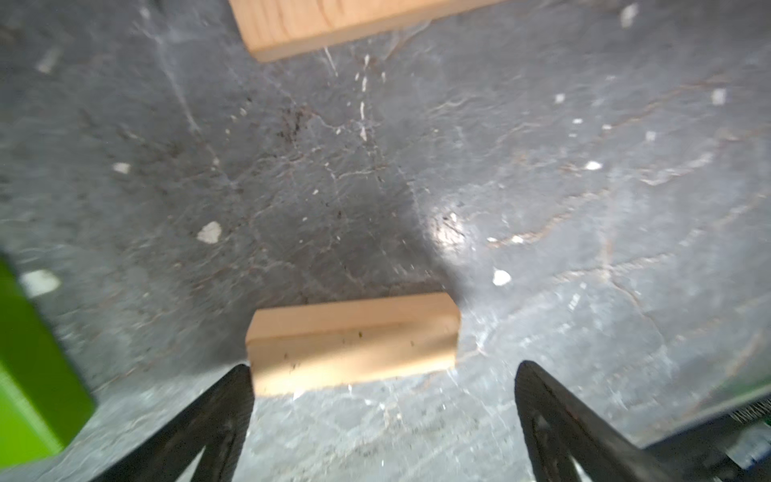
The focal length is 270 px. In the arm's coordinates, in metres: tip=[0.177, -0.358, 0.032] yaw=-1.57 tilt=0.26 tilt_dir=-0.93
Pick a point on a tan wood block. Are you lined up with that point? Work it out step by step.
Tan wood block: pixel (352, 342)
Where the gripper would land: (380, 372)
Error right in the image ~ -0.010 m
Error up in the image ~ 0.013 m
Image right, in the arm's axes = (cos(yaw), sin(yaw)) = (cos(-1.57), sin(-1.57)) = (0.001, -1.000)
Image up, in the arm's axes = (-sin(yaw), cos(yaw)) = (1.000, 0.001)
Move = error right * image right + error up * image up = -0.010 * (0.001, -1.000) + 0.013 * (1.000, 0.001) = (0.013, 0.010) m
Target = tip + move = (0.177, -0.358) + (0.013, 0.010) = (0.190, -0.348) m
Distance to move = sqrt(0.013**2 + 0.010**2) = 0.016 m
Lined up (within 0.02 m)? 0.016 < 0.02, so yes
